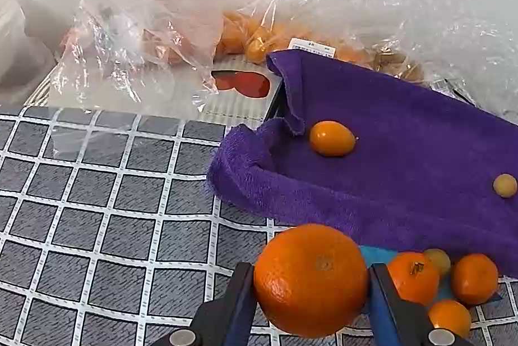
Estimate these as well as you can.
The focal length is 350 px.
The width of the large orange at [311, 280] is 3.6 centimetres.
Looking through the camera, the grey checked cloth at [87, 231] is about 20.9 centimetres away.
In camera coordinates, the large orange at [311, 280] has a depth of 10.1 centimetres.
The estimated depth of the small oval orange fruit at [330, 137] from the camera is 29.7 centimetres.
